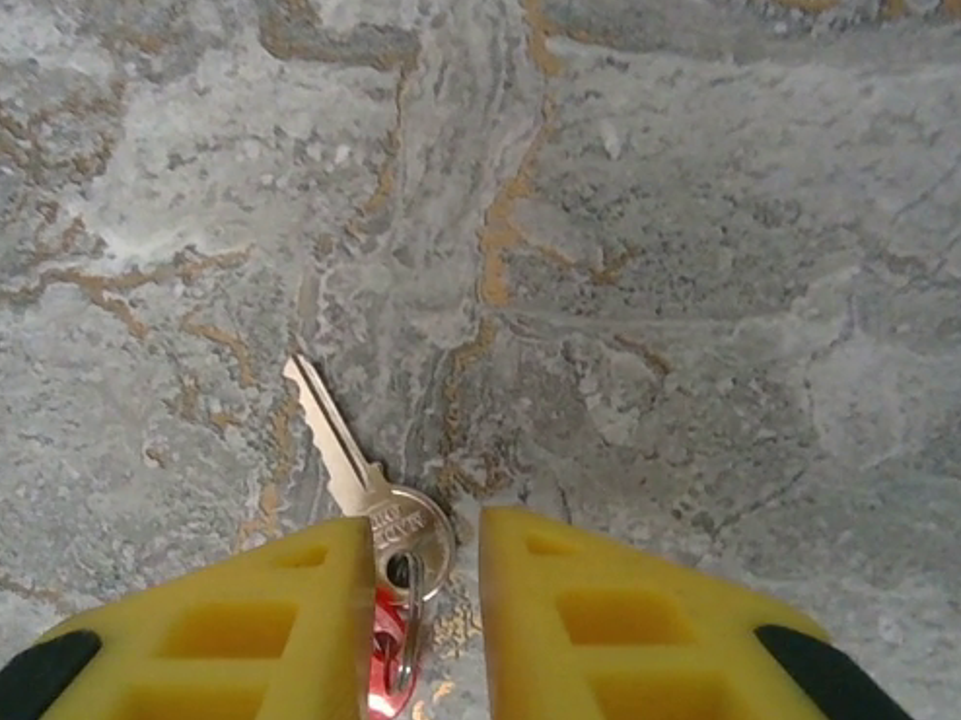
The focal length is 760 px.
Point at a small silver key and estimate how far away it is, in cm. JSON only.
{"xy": [409, 524], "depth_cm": 11.0}
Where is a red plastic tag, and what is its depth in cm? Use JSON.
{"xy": [384, 693], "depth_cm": 10.9}
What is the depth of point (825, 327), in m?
0.095
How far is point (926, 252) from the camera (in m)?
0.091
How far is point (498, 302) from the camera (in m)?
0.106
